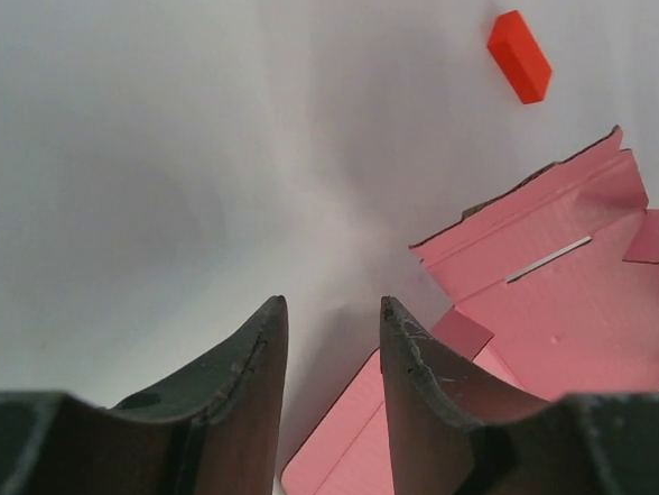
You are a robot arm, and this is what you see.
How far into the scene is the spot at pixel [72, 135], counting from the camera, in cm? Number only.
13.4
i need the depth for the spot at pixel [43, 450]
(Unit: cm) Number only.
3.2
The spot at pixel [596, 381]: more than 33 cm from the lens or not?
No.
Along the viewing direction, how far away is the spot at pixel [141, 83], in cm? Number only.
14.7
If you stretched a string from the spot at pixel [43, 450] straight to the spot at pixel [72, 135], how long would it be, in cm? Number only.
12.3
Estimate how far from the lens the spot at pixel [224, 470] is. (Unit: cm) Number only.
6.6
